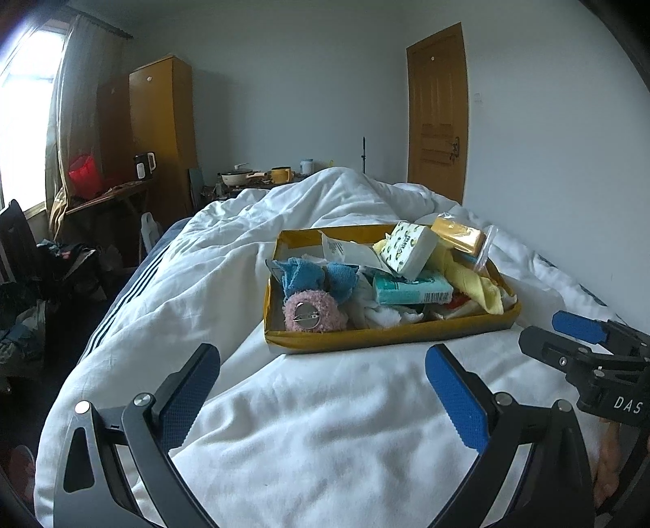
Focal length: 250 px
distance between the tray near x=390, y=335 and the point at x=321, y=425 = 0.103 metres
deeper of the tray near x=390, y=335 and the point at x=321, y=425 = The tray near x=390, y=335
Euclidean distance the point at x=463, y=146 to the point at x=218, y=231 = 1.998 metres
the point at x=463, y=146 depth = 1.625 metres
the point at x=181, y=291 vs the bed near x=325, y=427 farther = The point at x=181, y=291
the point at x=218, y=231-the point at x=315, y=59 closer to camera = The point at x=218, y=231
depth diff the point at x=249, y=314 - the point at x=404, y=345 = 0.103 metres
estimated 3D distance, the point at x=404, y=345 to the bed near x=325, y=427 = 0.106 metres
